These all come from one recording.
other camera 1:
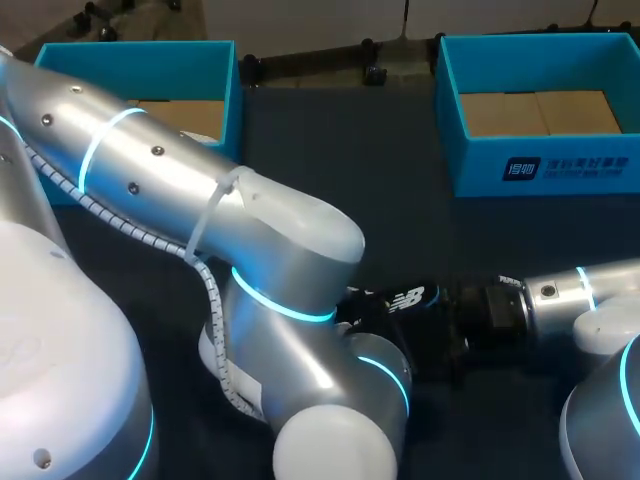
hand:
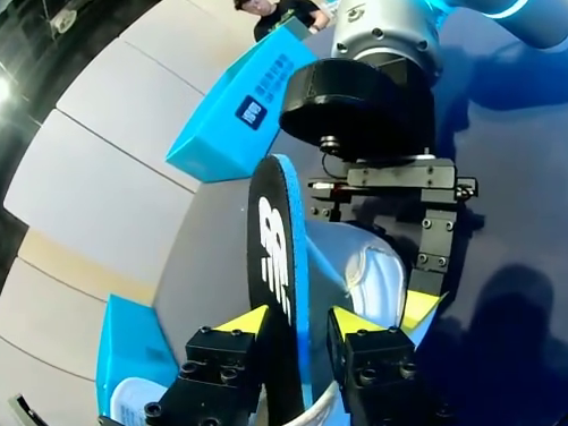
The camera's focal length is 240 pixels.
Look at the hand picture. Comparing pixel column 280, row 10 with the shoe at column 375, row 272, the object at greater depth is pixel column 280, row 10.
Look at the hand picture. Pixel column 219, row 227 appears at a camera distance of 46.8cm.
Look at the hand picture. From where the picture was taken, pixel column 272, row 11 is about 137.6cm away.
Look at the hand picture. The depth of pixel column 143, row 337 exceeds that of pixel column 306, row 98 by 30.0cm.
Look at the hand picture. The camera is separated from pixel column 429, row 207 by 12.2cm.
